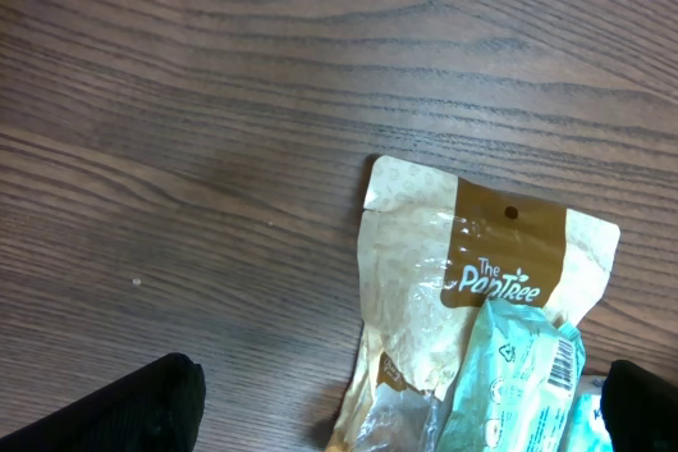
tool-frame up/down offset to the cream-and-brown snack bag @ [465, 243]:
Down by 21 mm.
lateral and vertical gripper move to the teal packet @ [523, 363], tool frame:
Right by 61 mm, down by 73 mm.
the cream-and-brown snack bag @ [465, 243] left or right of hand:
Right.
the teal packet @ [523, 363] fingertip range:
126 mm.
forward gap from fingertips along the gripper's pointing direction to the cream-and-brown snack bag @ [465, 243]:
107 mm.
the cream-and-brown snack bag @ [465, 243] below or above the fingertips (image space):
Above.
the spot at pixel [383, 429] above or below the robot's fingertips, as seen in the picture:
Below.
